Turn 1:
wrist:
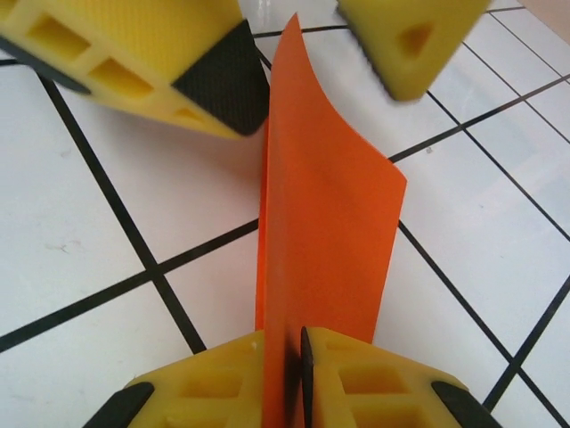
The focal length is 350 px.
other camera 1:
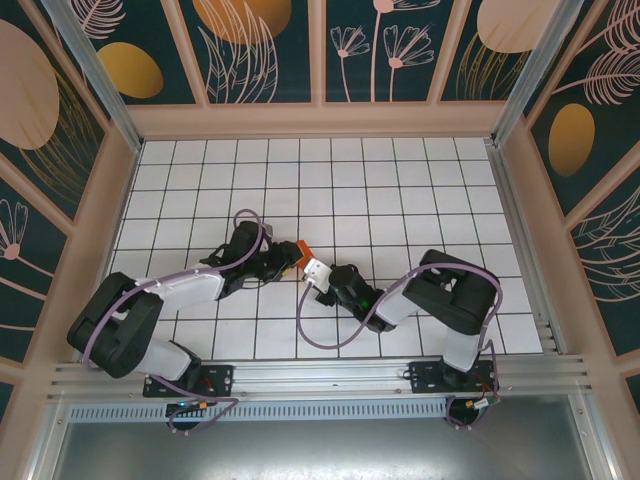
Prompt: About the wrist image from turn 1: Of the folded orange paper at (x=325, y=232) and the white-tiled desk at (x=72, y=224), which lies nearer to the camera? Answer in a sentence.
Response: Between the white-tiled desk at (x=72, y=224) and the folded orange paper at (x=325, y=232), the nearer to the camera turns out to be the white-tiled desk.

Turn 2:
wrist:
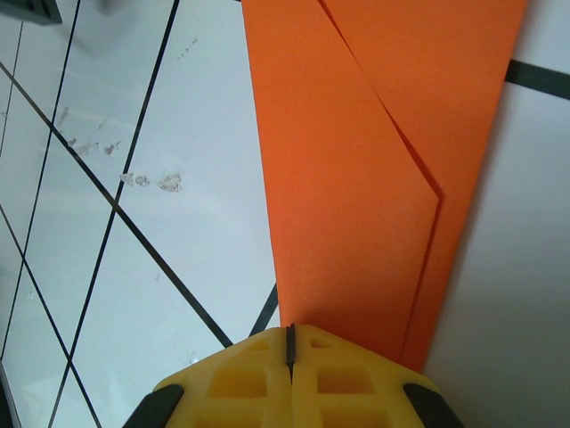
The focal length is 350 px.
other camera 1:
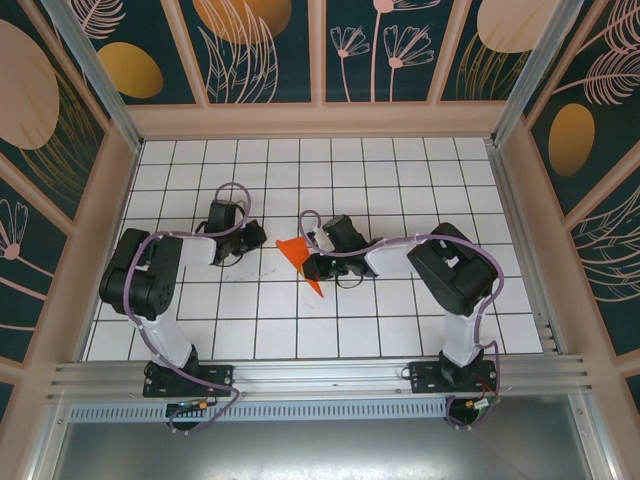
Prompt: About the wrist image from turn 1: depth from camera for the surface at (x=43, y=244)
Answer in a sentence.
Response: From the lens, the surface at (x=43, y=244) is about 4.0 inches away.

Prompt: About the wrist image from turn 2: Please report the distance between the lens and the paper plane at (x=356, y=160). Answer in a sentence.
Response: The paper plane at (x=356, y=160) lies at roughly 3.3 inches from the camera.

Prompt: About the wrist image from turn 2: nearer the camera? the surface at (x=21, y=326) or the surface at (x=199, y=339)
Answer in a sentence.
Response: Of the surface at (x=21, y=326) and the surface at (x=199, y=339), the shallower in depth is the surface at (x=199, y=339).

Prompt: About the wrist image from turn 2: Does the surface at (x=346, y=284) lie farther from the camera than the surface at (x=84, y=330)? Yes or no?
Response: no

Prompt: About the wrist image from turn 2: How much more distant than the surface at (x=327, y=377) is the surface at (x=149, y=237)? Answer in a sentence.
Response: From the viewpoint, the surface at (x=149, y=237) is farther than the surface at (x=327, y=377) by approximately 3.0 inches.

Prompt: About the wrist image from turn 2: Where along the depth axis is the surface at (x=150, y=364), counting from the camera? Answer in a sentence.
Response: The picture puts the surface at (x=150, y=364) at a depth of 5.7 inches.

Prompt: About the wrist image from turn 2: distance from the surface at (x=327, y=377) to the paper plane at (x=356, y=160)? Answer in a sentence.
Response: The distance separating the surface at (x=327, y=377) and the paper plane at (x=356, y=160) is roughly 1.9 inches.

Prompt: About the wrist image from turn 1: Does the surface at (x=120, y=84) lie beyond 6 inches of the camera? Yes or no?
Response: no

